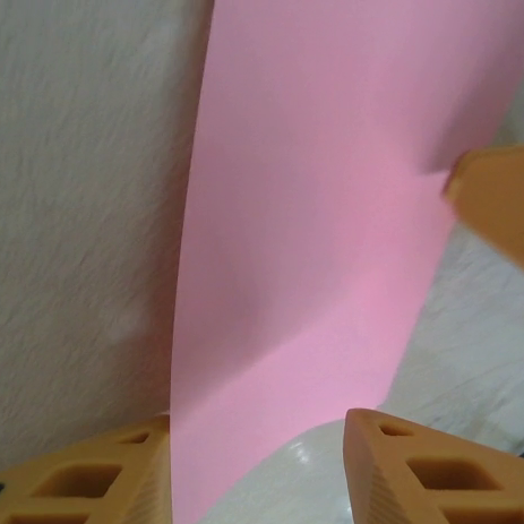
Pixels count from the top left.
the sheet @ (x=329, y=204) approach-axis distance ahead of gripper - 2.9 centimetres
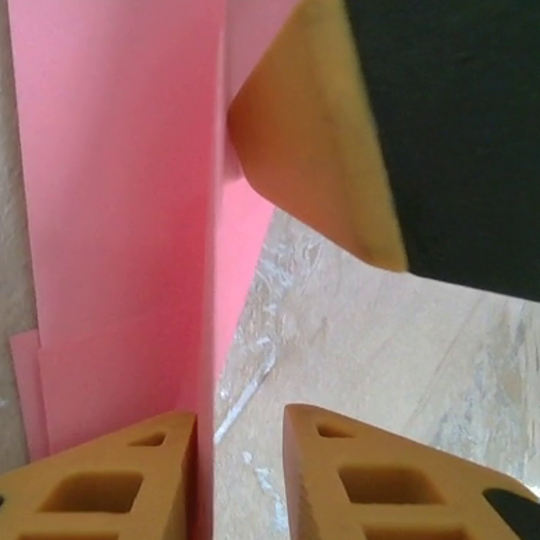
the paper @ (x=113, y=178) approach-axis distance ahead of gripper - 2.2 centimetres
